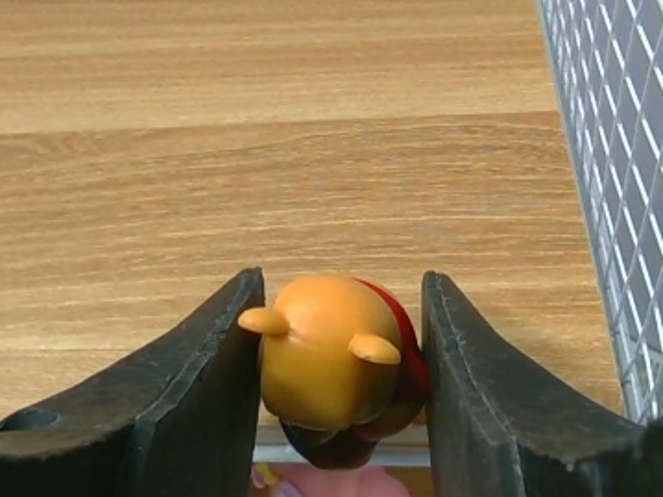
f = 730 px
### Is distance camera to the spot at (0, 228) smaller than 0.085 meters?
no

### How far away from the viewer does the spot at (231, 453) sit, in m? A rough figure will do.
That's 0.11 meters.

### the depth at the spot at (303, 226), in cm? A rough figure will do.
The camera is 19 centimeters from the spot at (303, 226).

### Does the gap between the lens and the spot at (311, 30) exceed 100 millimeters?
yes

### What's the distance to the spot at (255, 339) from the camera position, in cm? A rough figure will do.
13 centimeters, roughly.

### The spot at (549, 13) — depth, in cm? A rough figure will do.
I'd say 24 centimeters.

